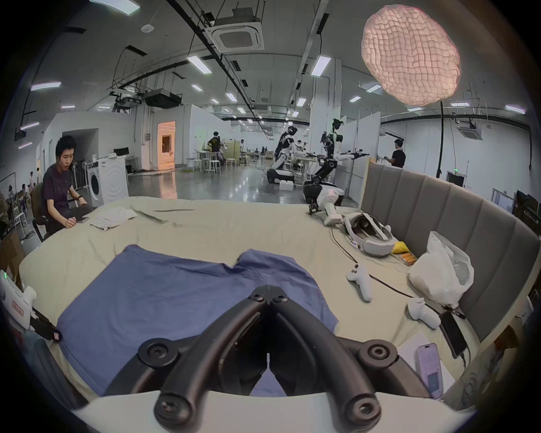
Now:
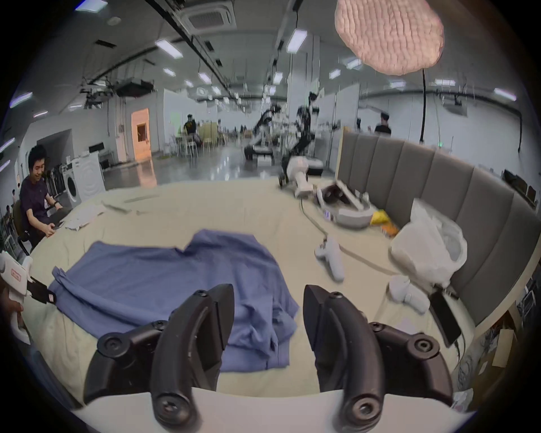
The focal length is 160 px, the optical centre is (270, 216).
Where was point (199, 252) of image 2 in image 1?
[247, 270]
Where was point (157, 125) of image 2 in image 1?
[183, 138]
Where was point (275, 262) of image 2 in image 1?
[315, 283]
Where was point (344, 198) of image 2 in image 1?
[369, 229]
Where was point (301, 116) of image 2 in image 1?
[325, 143]
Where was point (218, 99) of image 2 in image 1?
[242, 119]
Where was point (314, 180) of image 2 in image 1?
[341, 210]
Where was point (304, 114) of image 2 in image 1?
[328, 141]
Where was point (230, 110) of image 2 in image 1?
[252, 131]
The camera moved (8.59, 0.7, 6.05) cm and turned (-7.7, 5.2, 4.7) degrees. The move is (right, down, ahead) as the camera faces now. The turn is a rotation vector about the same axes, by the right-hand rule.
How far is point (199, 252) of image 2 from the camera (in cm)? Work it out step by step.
In image 1: (247, 270)
Lens distortion: too large to triangulate
Depth: about 36.9 cm
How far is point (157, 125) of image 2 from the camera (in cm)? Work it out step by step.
In image 1: (183, 138)
Lens distortion: too large to triangulate
Depth: about 482.7 cm
